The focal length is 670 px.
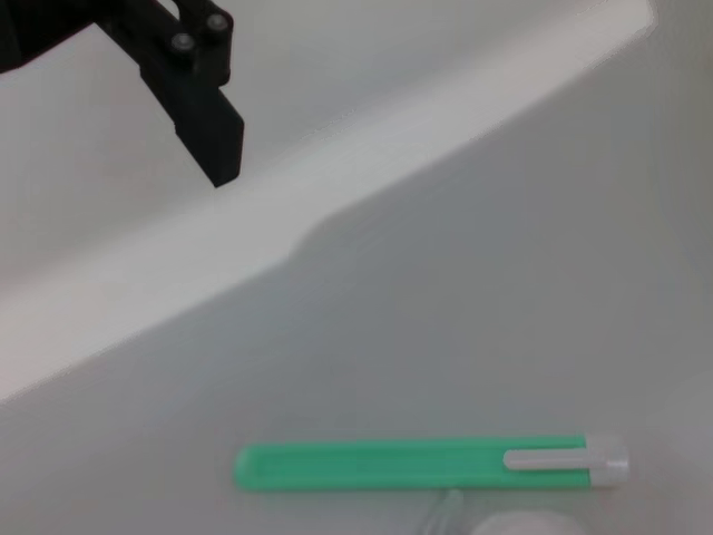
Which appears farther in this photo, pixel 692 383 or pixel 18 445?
pixel 18 445

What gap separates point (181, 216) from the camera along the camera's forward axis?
0.929ft

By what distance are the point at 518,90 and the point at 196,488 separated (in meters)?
0.196

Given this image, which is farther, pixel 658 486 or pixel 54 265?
pixel 54 265

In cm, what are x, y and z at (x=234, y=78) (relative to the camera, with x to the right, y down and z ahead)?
(-5.9, -8.7, 30.8)

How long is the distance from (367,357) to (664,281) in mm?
106

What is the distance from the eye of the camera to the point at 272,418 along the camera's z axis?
0.240 m

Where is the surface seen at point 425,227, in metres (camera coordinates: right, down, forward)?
(0.023, -0.016, 0.259)

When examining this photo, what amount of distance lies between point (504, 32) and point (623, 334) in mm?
139

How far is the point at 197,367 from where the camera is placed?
0.834ft

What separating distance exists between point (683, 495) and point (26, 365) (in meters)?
0.240

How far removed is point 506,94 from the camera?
0.276 meters

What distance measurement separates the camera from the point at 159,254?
0.278 m

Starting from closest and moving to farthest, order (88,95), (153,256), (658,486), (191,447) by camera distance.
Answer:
(658,486), (191,447), (153,256), (88,95)

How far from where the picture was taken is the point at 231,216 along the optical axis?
27.8 centimetres

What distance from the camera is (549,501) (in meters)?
0.212

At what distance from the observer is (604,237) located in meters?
0.244

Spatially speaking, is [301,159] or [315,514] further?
[301,159]

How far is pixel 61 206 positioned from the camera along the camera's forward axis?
0.977 ft

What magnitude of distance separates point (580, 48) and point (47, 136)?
24.0cm

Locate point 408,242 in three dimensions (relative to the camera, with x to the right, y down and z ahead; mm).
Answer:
(17, -10, 258)

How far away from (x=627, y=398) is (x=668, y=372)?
0.62 inches

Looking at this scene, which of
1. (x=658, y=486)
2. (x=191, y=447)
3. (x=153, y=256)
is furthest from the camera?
(x=153, y=256)
